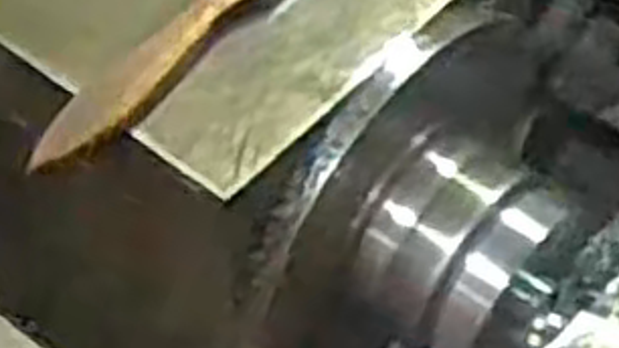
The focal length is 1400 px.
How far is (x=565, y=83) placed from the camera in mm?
733

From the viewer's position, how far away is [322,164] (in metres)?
0.418

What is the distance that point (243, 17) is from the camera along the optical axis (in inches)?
17.08

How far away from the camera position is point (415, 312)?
451 millimetres

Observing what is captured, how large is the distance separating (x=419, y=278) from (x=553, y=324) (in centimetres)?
4.6

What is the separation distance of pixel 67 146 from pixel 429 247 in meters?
0.124

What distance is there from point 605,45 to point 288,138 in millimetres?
359

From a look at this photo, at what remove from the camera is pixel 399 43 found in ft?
1.429

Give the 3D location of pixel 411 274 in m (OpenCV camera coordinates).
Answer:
(0.033, 0.032, 0.449)

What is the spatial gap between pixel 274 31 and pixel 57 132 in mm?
76

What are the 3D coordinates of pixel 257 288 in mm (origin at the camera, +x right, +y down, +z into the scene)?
(-16, 35, 425)

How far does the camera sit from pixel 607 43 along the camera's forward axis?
2.396 feet

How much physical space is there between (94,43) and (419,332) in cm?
15.2

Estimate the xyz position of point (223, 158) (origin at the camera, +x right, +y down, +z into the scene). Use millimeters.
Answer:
(-25, -4, 407)

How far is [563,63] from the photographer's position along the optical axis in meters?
0.730

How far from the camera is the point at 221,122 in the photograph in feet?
1.357

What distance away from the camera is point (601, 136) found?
797 millimetres

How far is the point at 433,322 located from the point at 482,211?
0.039m
